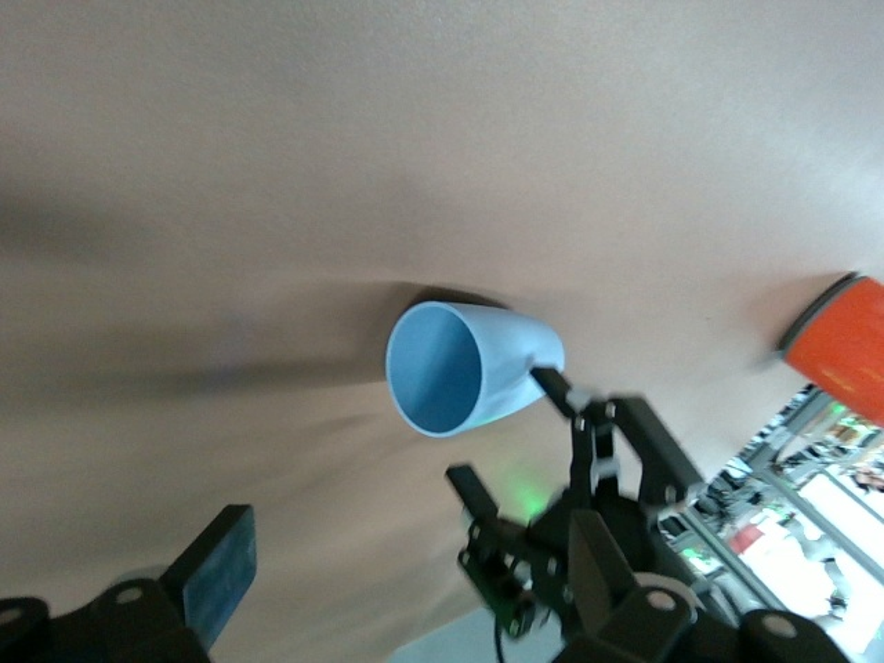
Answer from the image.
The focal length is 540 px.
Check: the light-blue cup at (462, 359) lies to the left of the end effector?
No.
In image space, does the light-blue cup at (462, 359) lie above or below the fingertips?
Above.
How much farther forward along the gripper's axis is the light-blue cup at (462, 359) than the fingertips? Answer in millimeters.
About 202 mm.
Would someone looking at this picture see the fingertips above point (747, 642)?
Yes.
